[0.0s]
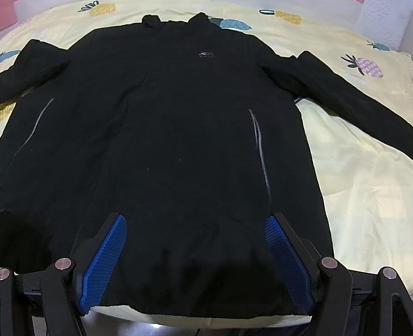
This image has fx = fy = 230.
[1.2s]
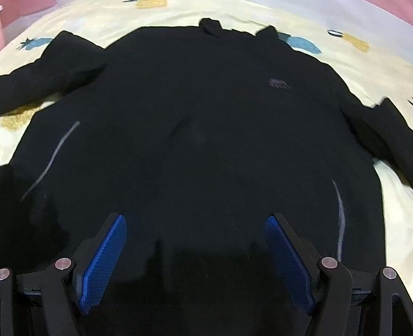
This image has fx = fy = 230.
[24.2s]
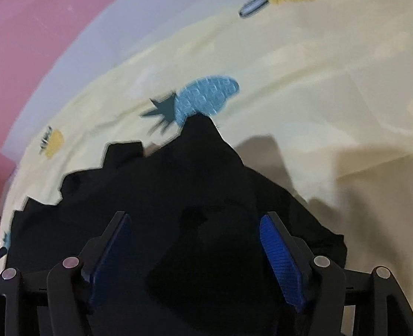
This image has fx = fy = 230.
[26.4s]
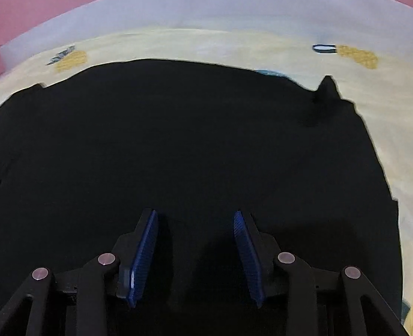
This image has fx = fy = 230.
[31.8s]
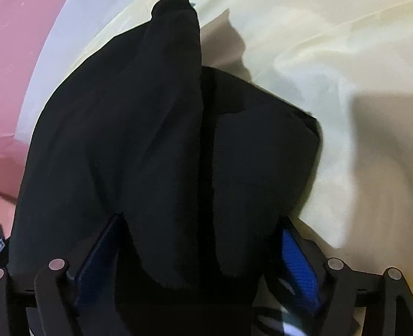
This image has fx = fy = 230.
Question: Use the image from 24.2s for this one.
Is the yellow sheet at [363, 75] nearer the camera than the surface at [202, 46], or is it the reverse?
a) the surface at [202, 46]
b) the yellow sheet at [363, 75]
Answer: b

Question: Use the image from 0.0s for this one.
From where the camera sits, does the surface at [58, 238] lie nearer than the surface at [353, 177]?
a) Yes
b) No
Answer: a

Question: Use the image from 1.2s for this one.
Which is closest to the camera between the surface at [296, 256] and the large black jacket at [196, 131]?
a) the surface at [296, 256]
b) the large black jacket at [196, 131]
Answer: a

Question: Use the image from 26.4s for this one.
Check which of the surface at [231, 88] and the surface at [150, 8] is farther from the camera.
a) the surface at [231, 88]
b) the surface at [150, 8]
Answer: b

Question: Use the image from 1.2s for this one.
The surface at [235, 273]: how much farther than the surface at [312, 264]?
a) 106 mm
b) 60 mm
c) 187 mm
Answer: a

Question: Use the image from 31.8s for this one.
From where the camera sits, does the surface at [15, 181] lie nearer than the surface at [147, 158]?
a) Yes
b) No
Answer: b

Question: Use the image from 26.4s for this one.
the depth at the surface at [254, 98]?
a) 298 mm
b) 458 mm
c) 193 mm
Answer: c

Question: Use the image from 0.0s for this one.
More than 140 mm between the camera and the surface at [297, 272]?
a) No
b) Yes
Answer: a

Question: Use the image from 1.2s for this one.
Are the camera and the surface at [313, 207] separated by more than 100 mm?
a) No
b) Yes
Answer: b

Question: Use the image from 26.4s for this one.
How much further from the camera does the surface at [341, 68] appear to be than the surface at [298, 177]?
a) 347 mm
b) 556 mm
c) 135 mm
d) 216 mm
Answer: d

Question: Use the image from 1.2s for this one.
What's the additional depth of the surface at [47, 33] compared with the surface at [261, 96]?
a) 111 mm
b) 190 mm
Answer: b

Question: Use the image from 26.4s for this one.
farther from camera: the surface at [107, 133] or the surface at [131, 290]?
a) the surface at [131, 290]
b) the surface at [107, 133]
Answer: b

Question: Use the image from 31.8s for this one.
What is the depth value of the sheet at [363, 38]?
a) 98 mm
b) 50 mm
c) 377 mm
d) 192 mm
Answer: a

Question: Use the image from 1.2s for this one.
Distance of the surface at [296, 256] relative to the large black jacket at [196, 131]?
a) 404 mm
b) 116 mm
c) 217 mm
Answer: c

